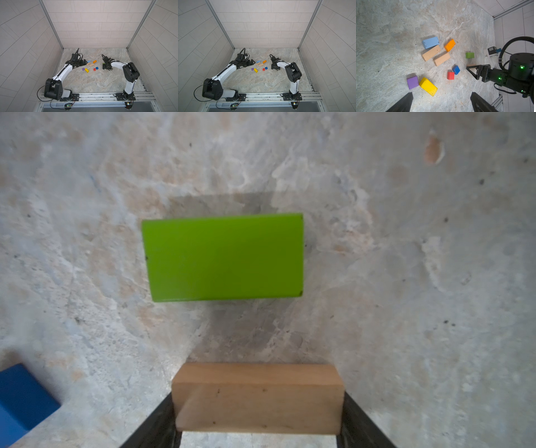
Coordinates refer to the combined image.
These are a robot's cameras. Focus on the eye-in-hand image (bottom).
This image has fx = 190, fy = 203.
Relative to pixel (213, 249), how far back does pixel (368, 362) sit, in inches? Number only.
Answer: 0.9
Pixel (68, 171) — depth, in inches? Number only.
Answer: 3.2
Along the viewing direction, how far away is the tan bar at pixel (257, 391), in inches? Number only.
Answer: 3.2
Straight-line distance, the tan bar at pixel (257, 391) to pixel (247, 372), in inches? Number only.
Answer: 0.4
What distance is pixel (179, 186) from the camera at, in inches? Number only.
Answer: 3.2
